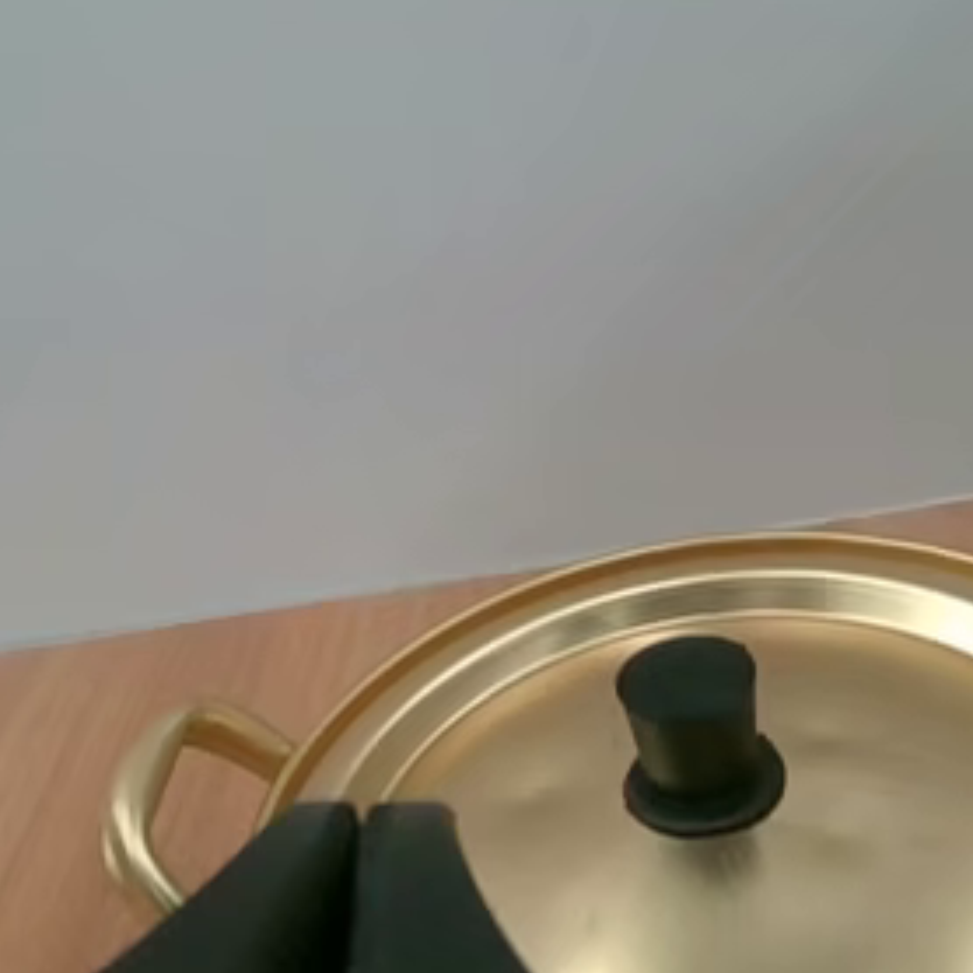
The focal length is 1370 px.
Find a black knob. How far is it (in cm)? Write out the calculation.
Position in the image: (701, 733)
Endpoints: (693, 637), (707, 836)
Span in the image = sqrt((707 - 693)**2 + (836 - 637)**2) = 199 px
Real span ~ 3.2 cm
Distance = focal length * real span / span in the image = 1370 * 3.2 / 199 = 22.0 cm
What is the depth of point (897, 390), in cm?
41.3
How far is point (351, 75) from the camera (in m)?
0.365
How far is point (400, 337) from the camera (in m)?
0.404
